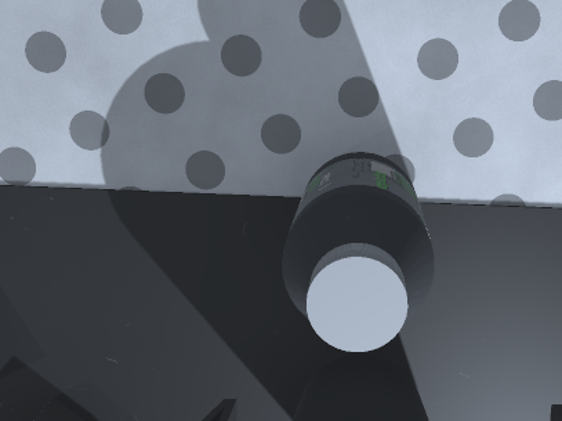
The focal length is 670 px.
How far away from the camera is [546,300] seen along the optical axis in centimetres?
30.4

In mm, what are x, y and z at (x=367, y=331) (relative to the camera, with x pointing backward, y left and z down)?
(-202, -26, 36)

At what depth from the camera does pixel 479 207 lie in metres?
0.30

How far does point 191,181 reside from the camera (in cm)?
31.2

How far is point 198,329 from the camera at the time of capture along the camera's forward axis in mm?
328

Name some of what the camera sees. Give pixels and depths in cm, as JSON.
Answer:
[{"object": "bottle", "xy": [358, 251], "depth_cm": 20.0}]

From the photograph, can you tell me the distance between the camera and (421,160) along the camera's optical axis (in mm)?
296

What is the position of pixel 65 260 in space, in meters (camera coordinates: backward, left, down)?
(-0.327, 0.098, 0.022)

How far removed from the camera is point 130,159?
0.31m

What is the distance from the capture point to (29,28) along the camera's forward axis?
30.2 centimetres

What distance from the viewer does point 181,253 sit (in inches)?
12.57
